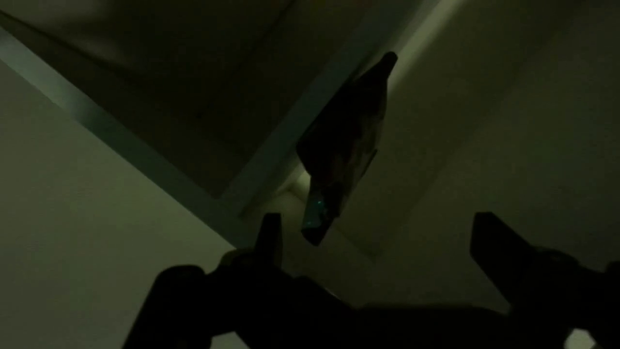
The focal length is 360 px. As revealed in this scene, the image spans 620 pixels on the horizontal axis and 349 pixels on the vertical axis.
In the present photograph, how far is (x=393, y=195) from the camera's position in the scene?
57.1 cm

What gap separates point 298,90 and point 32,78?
414 mm

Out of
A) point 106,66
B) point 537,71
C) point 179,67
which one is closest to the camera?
point 106,66

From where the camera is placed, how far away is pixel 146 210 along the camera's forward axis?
1.784ft

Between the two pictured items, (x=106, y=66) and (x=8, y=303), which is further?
(x=8, y=303)

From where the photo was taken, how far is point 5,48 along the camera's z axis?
0.176 m

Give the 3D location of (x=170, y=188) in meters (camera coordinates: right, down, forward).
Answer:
(-0.071, 0.006, 0.179)

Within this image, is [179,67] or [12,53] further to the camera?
[179,67]

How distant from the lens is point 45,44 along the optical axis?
0.217 metres

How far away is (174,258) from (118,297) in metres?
0.101

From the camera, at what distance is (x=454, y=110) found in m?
0.568

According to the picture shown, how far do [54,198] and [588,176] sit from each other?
76.4cm

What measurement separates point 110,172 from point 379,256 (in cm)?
42.3

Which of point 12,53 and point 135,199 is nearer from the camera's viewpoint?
point 12,53

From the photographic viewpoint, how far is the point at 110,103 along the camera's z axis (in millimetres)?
201

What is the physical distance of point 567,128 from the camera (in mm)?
544

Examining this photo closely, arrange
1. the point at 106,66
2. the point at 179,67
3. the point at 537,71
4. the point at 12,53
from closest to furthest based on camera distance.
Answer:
the point at 12,53, the point at 106,66, the point at 179,67, the point at 537,71

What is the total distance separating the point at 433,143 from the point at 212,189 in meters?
0.456

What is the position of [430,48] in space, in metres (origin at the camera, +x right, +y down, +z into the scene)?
(0.191, -0.205, 0.572)

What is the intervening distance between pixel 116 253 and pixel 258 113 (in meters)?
0.308

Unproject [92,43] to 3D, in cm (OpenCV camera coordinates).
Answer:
(-17.3, -10.5, 28.0)

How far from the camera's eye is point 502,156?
55.5 cm

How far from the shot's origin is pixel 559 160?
0.540 meters
